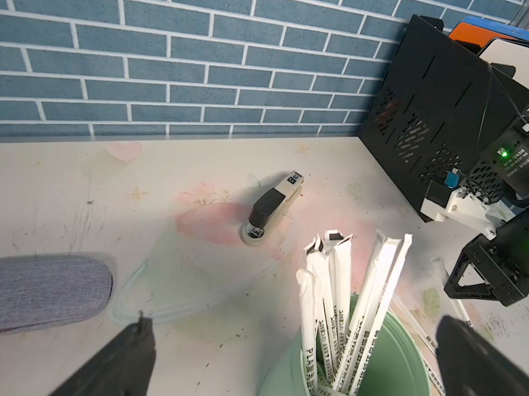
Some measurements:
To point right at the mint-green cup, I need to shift eighty-one millimetres to the right and one hundred seventy-one millimetres down.
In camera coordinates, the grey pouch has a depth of two hundred ninety-nine millimetres.
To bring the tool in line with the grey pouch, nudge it left.
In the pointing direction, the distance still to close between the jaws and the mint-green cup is seventy-six millimetres.
